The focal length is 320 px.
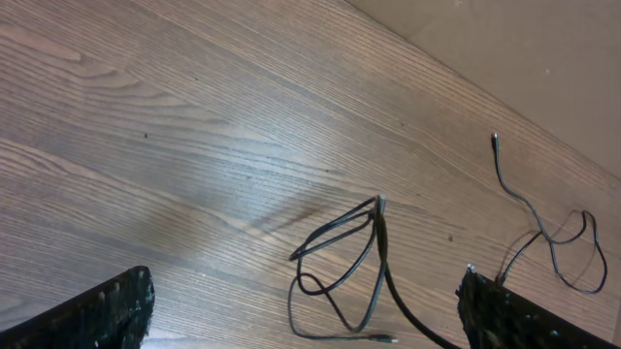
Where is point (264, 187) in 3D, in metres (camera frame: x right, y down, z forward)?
(-0.067, 0.018, 0.449)

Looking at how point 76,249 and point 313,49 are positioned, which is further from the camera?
point 313,49

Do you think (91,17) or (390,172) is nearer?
(91,17)

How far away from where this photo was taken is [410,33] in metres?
0.52

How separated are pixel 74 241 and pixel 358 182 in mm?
384

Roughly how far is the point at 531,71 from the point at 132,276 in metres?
0.61

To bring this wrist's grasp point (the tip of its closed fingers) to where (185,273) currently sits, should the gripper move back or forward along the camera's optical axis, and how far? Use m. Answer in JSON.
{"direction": "forward", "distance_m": 0.315}

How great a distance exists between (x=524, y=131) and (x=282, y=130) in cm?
50.0

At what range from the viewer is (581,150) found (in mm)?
673

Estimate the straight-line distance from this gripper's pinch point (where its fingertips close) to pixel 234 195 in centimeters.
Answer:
35.5

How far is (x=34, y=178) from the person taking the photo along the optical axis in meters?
0.36

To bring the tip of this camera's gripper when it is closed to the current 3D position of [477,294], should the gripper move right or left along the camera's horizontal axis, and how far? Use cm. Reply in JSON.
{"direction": "right", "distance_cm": 4.7}

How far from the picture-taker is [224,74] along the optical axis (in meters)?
0.43

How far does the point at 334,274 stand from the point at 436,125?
311 mm

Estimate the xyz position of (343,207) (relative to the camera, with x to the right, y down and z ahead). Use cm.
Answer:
(4.8, 5.1, 48.9)

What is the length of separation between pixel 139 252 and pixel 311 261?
0.23m

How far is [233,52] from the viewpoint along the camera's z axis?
0.44 meters

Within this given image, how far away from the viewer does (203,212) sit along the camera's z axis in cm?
42.0

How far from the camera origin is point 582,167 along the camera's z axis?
68.8 cm

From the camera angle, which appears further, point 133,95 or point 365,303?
point 365,303

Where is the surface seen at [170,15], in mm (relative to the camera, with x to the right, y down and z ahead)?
(-186, -211, 412)

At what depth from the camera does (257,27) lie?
1.478ft

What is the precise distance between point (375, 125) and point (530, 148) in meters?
0.36

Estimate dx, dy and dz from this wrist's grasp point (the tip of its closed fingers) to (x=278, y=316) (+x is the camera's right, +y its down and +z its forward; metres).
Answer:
(-0.046, 0.170, 0.356)

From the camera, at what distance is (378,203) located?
0.50m
